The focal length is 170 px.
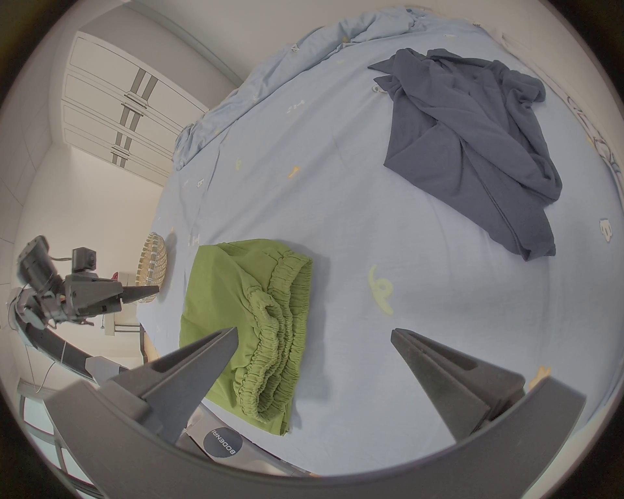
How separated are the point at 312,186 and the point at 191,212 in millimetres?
457

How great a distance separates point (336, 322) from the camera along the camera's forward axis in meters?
0.179

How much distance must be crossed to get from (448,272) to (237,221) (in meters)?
0.341

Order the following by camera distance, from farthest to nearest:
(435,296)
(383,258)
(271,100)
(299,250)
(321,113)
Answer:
(271,100), (321,113), (299,250), (383,258), (435,296)

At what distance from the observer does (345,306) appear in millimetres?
178

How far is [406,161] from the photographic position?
0.174m

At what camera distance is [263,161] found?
12.88 inches

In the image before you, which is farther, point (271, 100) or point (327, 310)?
point (271, 100)

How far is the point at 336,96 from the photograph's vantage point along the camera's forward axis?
10.81 inches

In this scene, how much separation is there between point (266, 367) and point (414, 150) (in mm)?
304

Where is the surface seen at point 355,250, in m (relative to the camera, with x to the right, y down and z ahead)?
(0.049, 0.001, 0.189)

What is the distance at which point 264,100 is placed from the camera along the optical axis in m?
0.455

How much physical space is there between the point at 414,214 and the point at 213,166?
1.945ft

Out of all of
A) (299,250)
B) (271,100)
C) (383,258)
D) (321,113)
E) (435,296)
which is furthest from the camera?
(271,100)

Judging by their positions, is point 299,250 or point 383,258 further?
point 299,250

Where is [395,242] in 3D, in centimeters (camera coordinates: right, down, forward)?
(8.9, -0.8, 16.8)

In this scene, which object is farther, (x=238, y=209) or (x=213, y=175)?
(x=213, y=175)

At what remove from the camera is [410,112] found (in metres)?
0.181

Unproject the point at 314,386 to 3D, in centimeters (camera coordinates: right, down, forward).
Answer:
(0.3, 16.4, 16.9)

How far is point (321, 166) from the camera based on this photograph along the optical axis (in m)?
0.244

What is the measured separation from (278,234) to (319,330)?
14.8 cm

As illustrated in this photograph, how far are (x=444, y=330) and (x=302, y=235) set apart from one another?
0.198 m

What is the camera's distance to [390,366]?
5.46 inches
